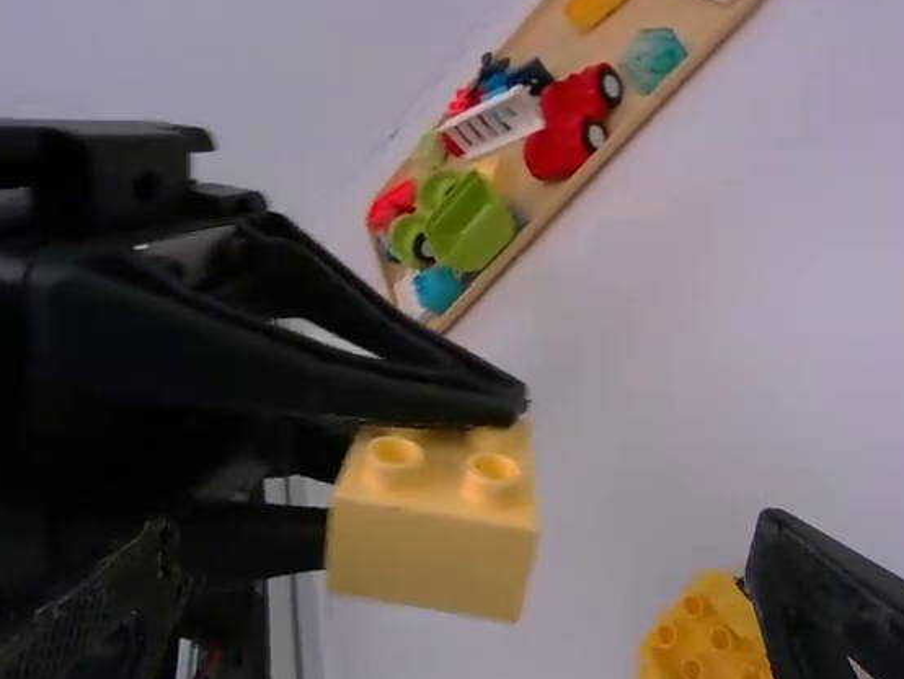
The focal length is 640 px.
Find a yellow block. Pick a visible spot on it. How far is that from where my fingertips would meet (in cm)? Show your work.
Where the fingertips would meet: pixel (463, 549), depth: about 9.5 cm
Yellow block: pixel (433, 542), depth: about 9.8 cm
Forward = object depth - fingertip depth = 9.8 - 9.5 = 0.3 cm
Right of the fingertips: about -0.5 cm
Down from the fingertips: about 0.0 cm
Straight-line distance = sqrt(forward^2 + right^2 + down^2) = sqrt(0.3^2 + (-0.5)^2 + 0.0^2) = 0.6 cm
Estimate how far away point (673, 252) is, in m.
0.374
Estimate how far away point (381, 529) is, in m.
0.098
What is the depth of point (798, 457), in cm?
26.9
